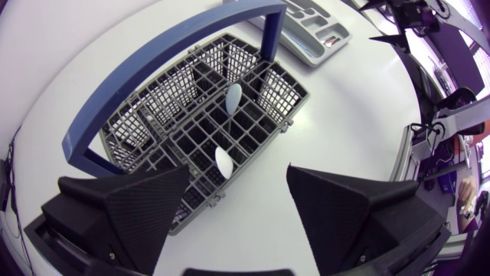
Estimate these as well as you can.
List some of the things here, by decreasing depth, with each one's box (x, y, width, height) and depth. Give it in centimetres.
- gray dishwasher cutlery basket: [99, 34, 209, 201], 16.9 cm
- white spoon: [225, 84, 17, 49], 15.7 cm
- white spoon: [215, 146, 19, 33], 13.1 cm

